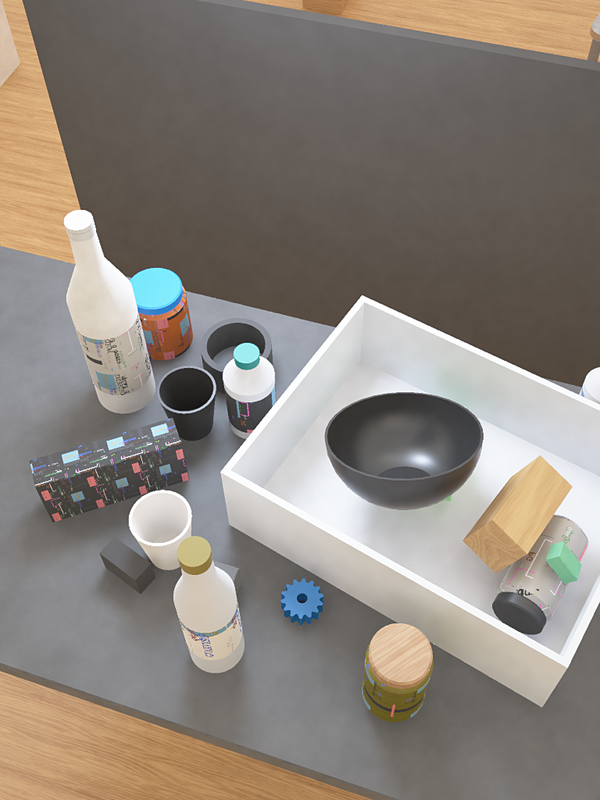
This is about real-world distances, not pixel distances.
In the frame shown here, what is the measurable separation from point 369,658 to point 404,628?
0.04m

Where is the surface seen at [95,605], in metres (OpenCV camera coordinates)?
(-0.229, 0.230, 1.033)

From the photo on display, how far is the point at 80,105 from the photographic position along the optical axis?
1582 millimetres

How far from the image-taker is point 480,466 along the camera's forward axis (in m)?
1.13

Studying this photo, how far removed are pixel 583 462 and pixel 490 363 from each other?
173 mm

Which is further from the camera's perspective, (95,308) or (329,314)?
(329,314)

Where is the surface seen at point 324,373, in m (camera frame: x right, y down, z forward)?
(0.030, -0.033, 1.121)

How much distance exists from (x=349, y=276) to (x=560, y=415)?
70.9 cm

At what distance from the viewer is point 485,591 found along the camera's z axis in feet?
3.39

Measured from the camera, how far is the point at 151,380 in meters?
1.18

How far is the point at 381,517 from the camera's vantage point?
42.86 inches

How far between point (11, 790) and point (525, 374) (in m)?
1.30

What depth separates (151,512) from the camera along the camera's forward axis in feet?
3.42

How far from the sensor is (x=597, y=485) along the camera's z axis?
3.640ft

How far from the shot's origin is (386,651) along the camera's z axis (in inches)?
34.56

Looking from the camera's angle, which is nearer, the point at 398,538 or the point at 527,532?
the point at 527,532

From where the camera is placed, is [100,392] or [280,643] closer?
[280,643]
